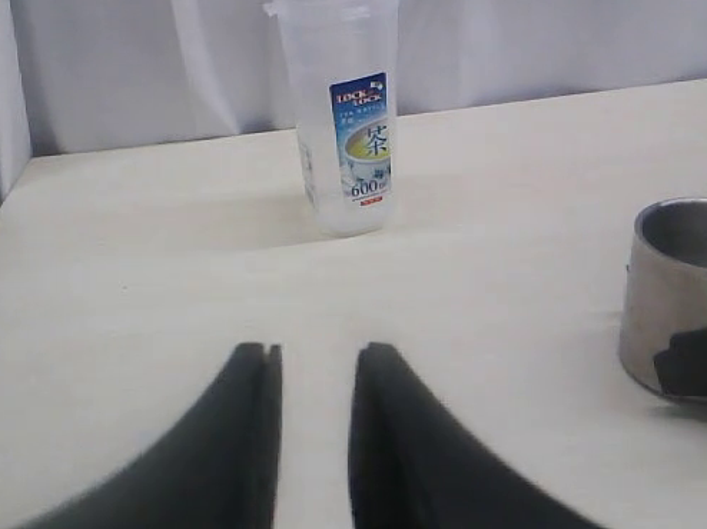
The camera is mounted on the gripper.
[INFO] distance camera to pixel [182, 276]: 0.48 m
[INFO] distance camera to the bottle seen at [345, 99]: 0.45 m
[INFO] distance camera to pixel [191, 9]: 0.60 m
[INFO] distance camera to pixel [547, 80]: 0.69 m
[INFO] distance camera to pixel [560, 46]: 0.67 m
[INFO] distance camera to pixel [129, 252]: 0.51 m
